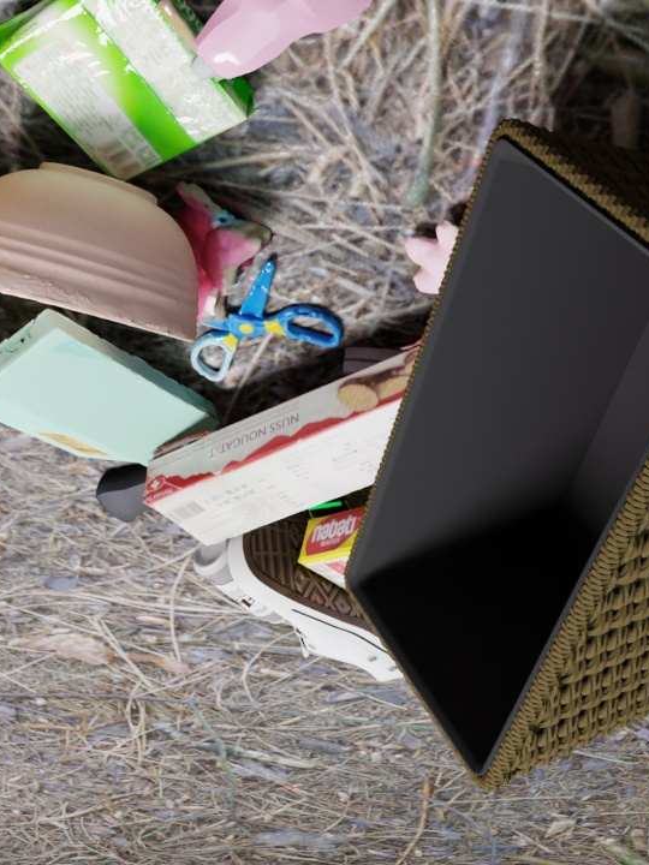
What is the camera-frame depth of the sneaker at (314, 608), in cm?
95.8
